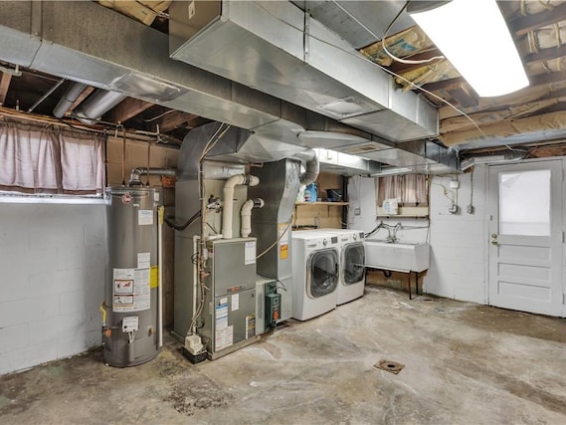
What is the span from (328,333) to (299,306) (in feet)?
1.68

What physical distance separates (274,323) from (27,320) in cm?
228

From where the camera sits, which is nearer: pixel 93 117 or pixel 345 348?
pixel 93 117

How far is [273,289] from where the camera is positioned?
3.49m

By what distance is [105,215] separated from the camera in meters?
2.89

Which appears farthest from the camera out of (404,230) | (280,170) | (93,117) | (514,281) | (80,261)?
(404,230)

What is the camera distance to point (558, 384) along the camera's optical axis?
252cm

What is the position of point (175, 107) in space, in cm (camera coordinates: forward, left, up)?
(186, 66, 64)

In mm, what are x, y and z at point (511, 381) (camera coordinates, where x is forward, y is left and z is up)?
(2555, -1879, -1390)

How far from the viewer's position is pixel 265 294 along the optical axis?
11.2 feet

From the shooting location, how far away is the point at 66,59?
126 centimetres

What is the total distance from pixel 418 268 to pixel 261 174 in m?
2.83

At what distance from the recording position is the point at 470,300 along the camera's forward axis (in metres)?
4.72

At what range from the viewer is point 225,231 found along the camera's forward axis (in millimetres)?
3167

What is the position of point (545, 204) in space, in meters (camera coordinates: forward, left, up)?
(4.19, -3.53, 0.11)

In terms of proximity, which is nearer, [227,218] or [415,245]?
[227,218]

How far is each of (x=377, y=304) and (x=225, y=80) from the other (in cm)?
390

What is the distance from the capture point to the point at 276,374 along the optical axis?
8.51 ft

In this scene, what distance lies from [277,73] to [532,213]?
451 centimetres

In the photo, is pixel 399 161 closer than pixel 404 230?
Yes

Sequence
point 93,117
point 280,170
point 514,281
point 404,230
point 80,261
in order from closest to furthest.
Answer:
point 93,117
point 80,261
point 280,170
point 514,281
point 404,230

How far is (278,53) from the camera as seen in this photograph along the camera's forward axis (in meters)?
1.27

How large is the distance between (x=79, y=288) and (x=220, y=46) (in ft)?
9.03
